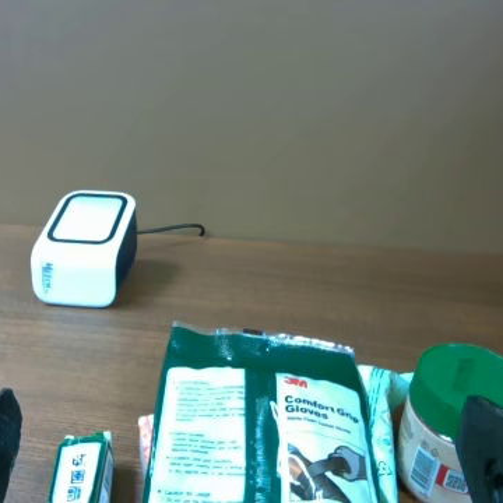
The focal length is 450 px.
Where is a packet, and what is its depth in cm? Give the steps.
Location: (263, 433)
Edge pixels: (155, 413), (368, 413)
Size in pixels = 368 - 155 = 213 px
Real size: about 13.4 cm
Distance from the camera = focal length * real size / size in pixels = 450 * 13.4 / 213 = 28.3 cm
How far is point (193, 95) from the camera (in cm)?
56.6
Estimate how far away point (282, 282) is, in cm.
52.4
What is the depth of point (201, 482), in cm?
23.9
